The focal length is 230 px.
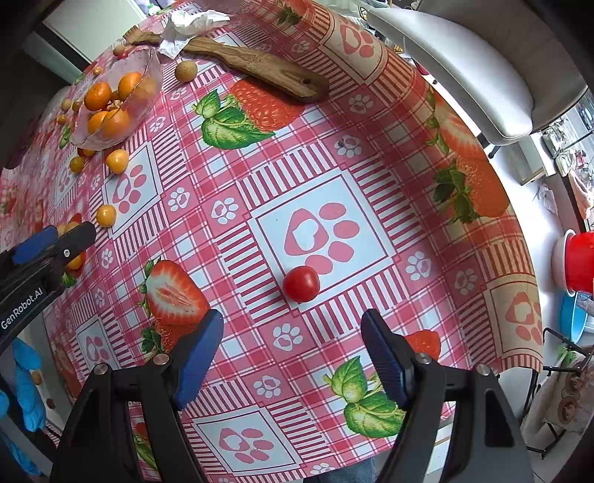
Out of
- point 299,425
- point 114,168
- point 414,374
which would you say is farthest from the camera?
point 114,168

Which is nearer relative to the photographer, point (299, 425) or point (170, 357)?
point (170, 357)

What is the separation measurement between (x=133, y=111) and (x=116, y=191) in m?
0.08

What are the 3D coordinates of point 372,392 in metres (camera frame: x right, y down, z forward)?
(0.057, 0.096, 0.131)

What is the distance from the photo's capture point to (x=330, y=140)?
0.487ft

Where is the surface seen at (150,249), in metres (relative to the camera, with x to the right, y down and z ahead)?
(-0.112, -0.004, 0.157)

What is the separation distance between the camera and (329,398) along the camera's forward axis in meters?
0.13

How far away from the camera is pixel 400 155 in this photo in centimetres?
13.7

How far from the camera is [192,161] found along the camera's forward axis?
159mm

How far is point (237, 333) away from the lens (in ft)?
0.48

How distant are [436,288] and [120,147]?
1.037 feet

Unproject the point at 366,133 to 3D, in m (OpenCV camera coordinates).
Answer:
(0.055, -0.087, 0.143)

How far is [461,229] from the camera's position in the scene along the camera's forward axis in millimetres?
124

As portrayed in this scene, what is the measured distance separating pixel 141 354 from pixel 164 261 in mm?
88

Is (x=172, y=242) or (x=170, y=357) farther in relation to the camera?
(x=172, y=242)

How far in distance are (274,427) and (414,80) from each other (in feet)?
0.87

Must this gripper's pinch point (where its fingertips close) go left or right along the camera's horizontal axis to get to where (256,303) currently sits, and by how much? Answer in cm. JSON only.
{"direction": "left", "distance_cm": 2.4}

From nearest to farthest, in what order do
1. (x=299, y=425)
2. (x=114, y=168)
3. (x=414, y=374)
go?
(x=414, y=374)
(x=299, y=425)
(x=114, y=168)

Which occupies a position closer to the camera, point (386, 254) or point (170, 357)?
point (170, 357)

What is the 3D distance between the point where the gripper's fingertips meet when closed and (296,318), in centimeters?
1.4

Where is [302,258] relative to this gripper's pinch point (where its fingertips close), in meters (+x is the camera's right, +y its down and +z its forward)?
(0.006, -0.034, 0.016)

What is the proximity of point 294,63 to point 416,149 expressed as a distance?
0.13 m

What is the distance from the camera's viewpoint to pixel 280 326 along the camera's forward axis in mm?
143

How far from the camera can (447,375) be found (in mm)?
61

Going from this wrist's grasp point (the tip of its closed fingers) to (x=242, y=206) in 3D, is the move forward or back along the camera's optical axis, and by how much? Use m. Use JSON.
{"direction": "forward", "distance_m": 0.023}

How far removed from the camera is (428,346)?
0.13 m

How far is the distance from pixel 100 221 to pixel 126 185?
0.04 metres
